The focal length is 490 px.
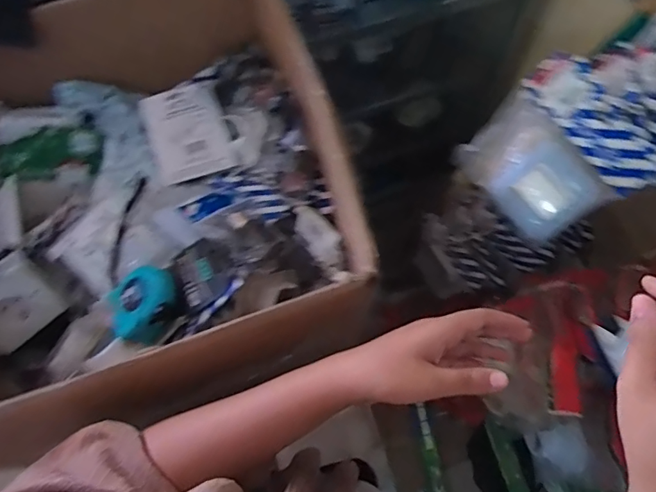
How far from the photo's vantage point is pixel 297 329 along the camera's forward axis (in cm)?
44.3

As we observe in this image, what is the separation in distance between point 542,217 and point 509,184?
1.85 inches

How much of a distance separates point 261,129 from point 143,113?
0.535 feet

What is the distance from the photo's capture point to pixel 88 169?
2.290 feet

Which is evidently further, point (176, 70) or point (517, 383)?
point (176, 70)

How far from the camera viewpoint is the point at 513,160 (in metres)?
0.50

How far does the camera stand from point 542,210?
0.50 meters

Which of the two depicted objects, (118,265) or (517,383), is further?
(517,383)

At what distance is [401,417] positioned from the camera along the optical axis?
125.0 cm

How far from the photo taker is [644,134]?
0.48m

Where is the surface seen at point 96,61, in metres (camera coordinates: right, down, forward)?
(-0.323, -0.258, 0.686)

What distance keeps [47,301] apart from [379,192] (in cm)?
91.1

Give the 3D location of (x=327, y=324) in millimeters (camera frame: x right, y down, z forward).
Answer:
(-1, 72, 452)

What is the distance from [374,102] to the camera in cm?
114.9

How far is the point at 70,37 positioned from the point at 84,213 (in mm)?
230

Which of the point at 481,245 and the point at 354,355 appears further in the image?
the point at 481,245

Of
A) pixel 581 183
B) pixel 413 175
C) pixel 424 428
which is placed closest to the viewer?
pixel 581 183

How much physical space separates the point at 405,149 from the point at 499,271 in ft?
1.93

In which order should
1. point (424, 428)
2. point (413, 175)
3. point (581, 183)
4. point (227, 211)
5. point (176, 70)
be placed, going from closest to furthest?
point (581, 183), point (227, 211), point (176, 70), point (424, 428), point (413, 175)

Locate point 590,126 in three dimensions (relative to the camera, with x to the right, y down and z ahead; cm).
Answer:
(26.0, -11.9, 48.7)

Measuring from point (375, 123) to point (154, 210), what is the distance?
71.1 centimetres

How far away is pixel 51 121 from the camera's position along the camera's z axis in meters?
0.66

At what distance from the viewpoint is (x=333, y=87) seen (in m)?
1.13
